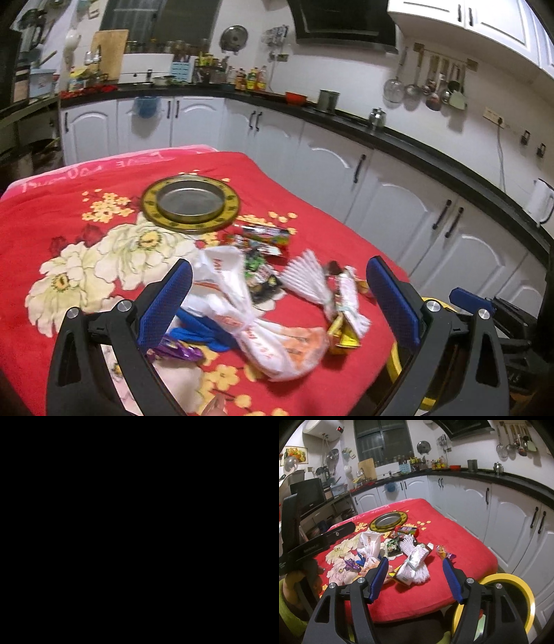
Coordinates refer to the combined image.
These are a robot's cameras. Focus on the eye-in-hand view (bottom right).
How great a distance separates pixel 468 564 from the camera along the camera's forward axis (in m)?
0.240

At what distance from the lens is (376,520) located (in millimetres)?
514

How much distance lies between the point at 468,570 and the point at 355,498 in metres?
1.732

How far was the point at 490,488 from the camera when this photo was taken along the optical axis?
0.548 metres

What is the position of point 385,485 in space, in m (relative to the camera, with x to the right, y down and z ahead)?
(-0.455, -0.701, 1.408)

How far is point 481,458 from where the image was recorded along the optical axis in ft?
2.952

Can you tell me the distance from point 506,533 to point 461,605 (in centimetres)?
62.5

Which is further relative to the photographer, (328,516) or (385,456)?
(385,456)

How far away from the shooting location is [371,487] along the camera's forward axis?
1412mm

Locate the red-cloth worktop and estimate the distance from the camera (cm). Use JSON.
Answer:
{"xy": [459, 558], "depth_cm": 26.2}

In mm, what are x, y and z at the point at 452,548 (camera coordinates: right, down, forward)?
(110, 45, 298)

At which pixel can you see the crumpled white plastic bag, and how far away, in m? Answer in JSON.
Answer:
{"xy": [368, 546], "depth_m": 0.273}

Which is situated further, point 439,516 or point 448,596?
point 439,516

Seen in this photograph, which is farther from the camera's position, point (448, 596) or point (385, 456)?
point (385, 456)

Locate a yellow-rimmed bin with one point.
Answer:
(526,590)

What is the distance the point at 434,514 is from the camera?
486 millimetres

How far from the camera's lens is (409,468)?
6.078 feet

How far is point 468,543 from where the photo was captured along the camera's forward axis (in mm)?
297

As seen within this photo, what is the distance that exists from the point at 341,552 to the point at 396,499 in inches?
54.65

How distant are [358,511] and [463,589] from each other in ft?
5.890
